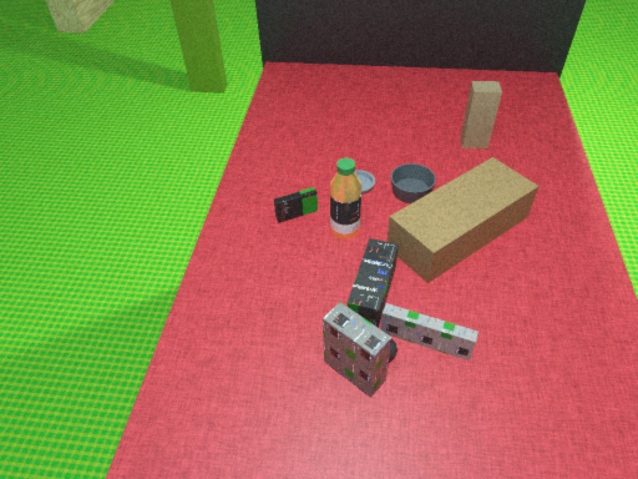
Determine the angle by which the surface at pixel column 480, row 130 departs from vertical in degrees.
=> around 0°
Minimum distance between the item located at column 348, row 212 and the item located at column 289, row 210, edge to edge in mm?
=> around 42 mm
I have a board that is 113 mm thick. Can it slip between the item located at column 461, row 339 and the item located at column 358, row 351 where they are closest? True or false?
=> false
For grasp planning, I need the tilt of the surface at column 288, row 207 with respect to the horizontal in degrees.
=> around 89°
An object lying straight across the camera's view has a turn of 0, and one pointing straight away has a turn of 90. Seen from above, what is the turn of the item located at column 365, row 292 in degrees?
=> around 72°
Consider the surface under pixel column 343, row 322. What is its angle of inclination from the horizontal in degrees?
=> around 1°
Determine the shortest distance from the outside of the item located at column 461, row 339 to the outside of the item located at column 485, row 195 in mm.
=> around 100 mm
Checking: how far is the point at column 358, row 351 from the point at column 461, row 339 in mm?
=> around 165 mm
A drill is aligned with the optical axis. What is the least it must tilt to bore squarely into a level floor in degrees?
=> around 43°
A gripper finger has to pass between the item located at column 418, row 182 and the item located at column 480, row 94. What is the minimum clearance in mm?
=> around 138 mm
